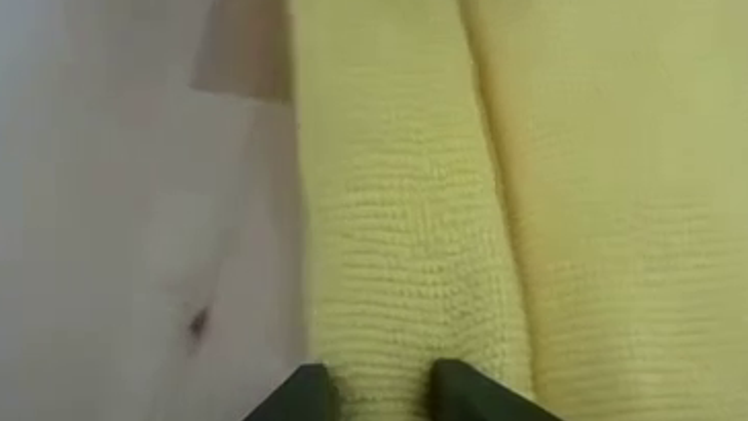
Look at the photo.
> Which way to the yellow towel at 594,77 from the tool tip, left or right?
right
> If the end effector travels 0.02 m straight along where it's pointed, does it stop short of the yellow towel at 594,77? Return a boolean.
True
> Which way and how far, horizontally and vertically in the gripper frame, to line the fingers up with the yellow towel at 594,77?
Right: 0.043 m, up: 0.046 m
